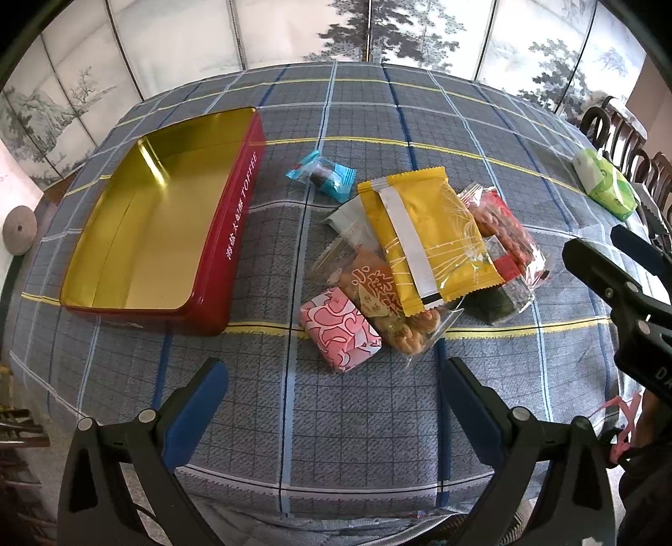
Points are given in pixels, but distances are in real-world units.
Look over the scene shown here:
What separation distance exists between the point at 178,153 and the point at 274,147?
0.138 m

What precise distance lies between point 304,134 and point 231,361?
0.259 meters

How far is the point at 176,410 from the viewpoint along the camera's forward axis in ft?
0.212

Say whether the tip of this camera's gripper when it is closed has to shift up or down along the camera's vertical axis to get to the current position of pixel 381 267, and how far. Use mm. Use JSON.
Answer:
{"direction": "up", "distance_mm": 46}

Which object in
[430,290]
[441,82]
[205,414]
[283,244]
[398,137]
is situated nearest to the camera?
[205,414]

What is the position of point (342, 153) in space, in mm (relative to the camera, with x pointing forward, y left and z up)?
(252, -9, 141)

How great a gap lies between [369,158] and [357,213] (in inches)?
3.91

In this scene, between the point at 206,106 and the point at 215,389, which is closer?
the point at 215,389

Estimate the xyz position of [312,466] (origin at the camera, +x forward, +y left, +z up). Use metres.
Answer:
(0.131, 0.014, -0.112)

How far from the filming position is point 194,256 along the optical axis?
0.662 ft

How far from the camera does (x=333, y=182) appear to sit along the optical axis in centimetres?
21.1

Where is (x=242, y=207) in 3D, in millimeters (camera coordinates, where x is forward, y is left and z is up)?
(200, 78, 65)

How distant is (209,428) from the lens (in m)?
0.141

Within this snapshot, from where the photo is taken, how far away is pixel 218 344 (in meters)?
0.169

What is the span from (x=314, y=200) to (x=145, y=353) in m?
0.196

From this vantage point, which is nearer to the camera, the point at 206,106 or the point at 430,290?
the point at 430,290

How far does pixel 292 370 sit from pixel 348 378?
37 millimetres

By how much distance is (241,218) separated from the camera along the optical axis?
0.664 feet

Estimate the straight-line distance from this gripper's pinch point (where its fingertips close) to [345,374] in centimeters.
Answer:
3.9

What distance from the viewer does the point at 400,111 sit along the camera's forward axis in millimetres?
299

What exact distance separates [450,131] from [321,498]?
1.353 ft

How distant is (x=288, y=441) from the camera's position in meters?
0.140

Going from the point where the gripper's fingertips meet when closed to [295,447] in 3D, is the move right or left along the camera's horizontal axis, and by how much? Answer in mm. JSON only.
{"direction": "left", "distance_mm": 24}

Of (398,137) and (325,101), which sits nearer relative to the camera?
(398,137)

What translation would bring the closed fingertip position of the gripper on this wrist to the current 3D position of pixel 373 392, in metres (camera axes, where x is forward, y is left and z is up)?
(0.025, -0.025, -0.034)

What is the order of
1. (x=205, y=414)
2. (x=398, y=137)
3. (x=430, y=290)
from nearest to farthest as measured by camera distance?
(x=205, y=414) → (x=430, y=290) → (x=398, y=137)

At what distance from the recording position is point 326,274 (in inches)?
7.22
